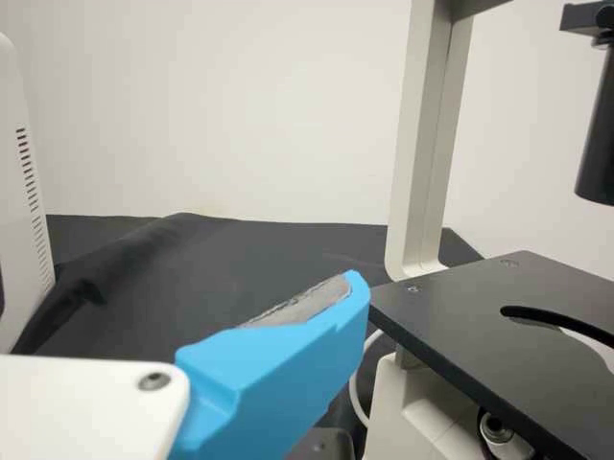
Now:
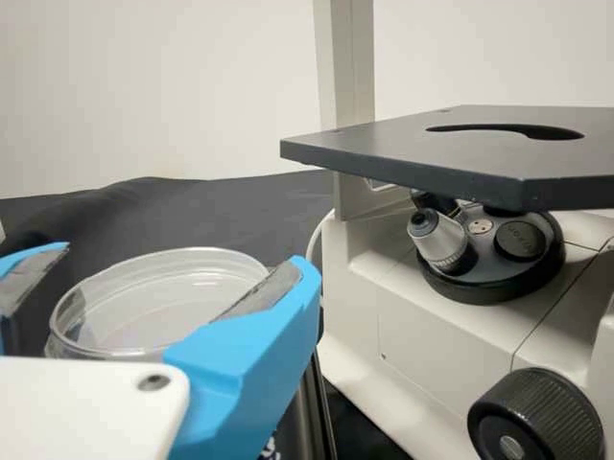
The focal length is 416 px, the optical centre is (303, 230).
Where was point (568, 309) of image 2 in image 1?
out of view
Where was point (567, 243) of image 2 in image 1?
out of view
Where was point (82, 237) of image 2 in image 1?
[123, 283]
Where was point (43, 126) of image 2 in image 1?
[94, 151]
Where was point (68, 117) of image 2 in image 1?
[120, 146]
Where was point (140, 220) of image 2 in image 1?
[178, 271]
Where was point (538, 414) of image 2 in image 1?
out of view
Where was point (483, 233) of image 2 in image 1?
hidden
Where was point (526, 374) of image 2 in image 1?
out of view
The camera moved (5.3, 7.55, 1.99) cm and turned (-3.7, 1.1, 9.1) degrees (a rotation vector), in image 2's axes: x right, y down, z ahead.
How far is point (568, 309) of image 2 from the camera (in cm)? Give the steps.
In image 1: out of view, so can't triangulate
Estimated depth: about 20.8 cm
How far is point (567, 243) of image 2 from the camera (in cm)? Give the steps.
In image 1: out of view, so can't triangulate
Estimated depth: about 24.2 cm
